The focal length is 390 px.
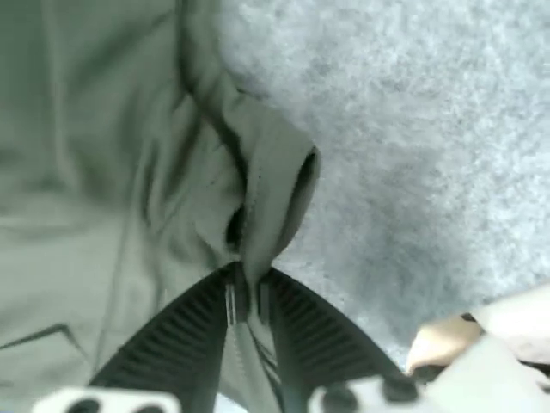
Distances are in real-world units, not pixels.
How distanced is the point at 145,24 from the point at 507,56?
12.2 cm

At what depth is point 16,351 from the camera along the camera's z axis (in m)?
0.16

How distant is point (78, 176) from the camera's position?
0.451 feet

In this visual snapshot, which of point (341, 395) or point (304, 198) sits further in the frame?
point (304, 198)

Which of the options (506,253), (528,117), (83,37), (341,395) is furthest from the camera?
(506,253)

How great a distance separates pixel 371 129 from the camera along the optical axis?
142 mm

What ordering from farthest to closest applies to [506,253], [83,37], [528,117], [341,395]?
[506,253] > [528,117] > [83,37] > [341,395]

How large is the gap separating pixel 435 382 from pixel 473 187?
0.263 ft

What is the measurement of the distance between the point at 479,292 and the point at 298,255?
8.3 cm

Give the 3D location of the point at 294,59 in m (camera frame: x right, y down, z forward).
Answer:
(0.007, -0.049, 0.130)

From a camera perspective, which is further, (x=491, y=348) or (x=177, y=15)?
(x=491, y=348)

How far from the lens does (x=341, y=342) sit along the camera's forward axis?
0.10 meters

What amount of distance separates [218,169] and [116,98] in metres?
0.04

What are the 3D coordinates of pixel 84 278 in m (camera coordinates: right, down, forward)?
(-0.074, 0.028, 0.153)

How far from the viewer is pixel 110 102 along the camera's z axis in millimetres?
132

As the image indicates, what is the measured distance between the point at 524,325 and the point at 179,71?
17.1 centimetres

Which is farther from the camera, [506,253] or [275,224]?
[506,253]

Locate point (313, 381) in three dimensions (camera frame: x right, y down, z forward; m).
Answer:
(0.009, 0.039, 0.087)

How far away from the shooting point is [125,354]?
0.09 meters

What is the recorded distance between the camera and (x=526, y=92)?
13.9 cm

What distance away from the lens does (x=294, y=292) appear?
0.401 feet

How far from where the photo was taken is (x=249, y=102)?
0.425 feet

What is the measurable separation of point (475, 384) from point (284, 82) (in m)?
0.14
